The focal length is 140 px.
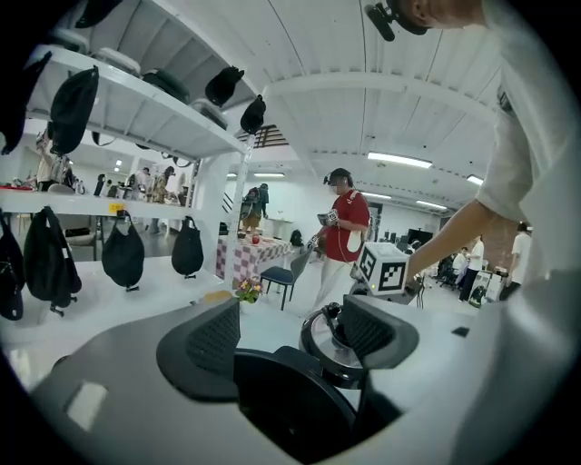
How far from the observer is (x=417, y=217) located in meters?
3.98

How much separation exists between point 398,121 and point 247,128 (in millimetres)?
2365

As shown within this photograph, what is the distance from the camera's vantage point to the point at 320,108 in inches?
67.90

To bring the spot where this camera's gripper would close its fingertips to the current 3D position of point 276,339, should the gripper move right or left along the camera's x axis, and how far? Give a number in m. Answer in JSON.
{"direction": "left", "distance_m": 0.062}

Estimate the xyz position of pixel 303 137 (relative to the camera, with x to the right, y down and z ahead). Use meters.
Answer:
(0.248, -2.075, 2.660)

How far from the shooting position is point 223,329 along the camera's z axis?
2.54 inches

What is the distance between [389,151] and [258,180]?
407.4 cm

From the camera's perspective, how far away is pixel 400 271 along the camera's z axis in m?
0.19

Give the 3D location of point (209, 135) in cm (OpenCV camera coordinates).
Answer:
(-41.8, -48.5, 54.4)

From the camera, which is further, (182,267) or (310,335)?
(182,267)

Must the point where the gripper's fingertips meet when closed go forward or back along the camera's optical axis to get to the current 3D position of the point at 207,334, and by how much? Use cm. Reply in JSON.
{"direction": "back", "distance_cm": 5.8}

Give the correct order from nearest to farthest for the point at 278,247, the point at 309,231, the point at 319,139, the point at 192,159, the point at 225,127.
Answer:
1. the point at 225,127
2. the point at 192,159
3. the point at 278,247
4. the point at 319,139
5. the point at 309,231

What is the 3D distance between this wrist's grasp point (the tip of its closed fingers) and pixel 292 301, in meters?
1.81

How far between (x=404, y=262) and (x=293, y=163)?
13.143 ft

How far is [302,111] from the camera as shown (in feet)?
6.09

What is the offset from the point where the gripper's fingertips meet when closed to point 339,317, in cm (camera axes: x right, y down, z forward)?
(11.1, 16.6, 19.8)

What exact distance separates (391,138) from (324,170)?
236.6 centimetres

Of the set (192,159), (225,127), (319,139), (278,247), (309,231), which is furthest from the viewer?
(309,231)

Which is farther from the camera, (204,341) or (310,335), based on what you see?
(310,335)

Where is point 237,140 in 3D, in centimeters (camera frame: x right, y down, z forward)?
(-30.7, -51.2, 65.2)

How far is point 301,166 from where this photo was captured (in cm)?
393.1

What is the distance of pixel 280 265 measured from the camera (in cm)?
165.9

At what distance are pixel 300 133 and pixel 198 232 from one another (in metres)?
2.91

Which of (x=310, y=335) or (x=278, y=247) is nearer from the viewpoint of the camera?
(x=310, y=335)

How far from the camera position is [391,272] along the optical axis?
19.5cm

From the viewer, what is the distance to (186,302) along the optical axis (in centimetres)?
45.9

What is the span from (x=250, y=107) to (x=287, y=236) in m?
3.79
